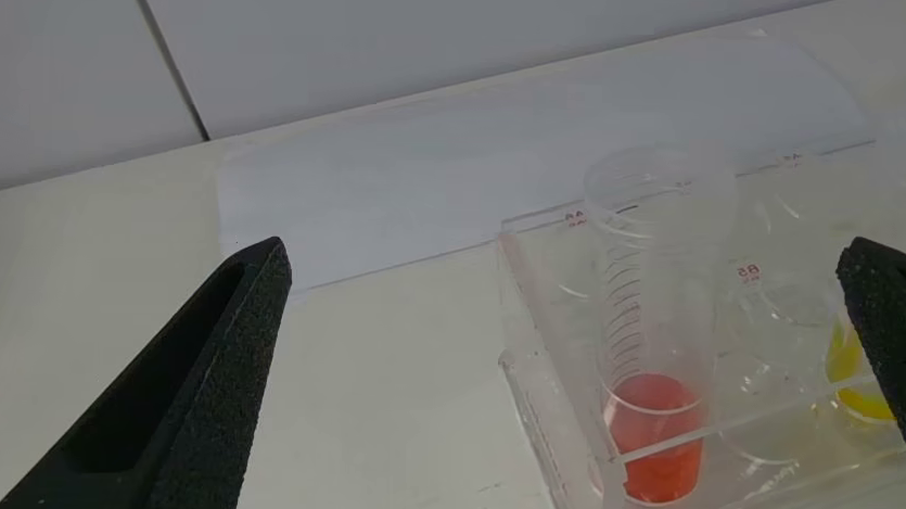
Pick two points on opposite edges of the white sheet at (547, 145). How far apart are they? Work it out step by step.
Physical size ≈ 31.5 cm
Edge pixels: (220, 230), (829, 73)
Apparent size = √((829 - 220)² + (230 - 73)²) = 629 px
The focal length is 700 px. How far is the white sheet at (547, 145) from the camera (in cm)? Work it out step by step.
Depth = focal length · physical size / apparent size = 700 · 31.5 / 629 = 35.1 cm
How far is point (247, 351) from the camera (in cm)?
10.1
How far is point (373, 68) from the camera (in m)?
0.360
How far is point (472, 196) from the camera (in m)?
0.321
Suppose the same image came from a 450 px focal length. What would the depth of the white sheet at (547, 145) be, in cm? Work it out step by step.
Depth = focal length · physical size / apparent size = 450 · 31.5 / 629 = 22.5 cm
